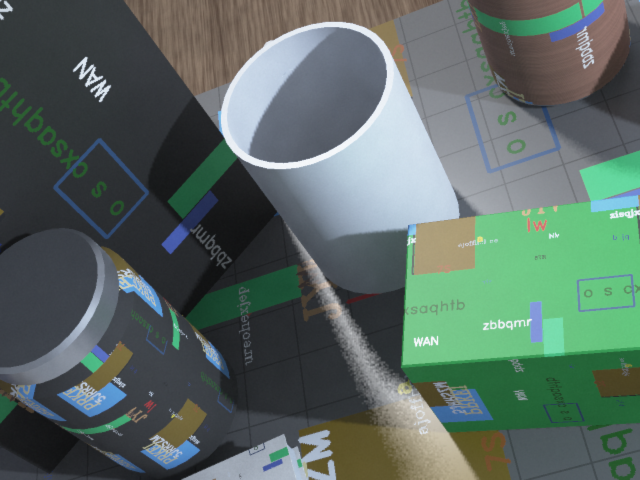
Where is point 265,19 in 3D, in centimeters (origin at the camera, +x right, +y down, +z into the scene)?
(-10.5, -42.6, 186.6)

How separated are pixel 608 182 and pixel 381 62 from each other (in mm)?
129

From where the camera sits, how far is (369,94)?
18.64 inches

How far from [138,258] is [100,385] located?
0.10m

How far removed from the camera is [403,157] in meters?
0.42

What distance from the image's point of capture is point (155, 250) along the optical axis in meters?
0.48

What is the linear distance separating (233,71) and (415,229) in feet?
4.79

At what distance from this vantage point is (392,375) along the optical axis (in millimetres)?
459

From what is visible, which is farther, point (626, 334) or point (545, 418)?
point (545, 418)

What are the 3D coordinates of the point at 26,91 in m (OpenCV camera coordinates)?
(-0.120, -0.061, 0.396)

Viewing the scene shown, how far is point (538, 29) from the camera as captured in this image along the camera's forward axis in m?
0.46

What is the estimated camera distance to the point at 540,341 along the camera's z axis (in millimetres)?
361

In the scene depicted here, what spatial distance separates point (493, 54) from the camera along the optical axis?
492mm

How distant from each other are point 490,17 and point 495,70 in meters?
0.05

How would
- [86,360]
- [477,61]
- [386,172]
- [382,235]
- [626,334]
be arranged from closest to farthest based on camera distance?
[626,334], [86,360], [386,172], [382,235], [477,61]

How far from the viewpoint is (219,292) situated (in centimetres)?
52.4

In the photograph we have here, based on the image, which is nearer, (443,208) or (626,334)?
(626,334)
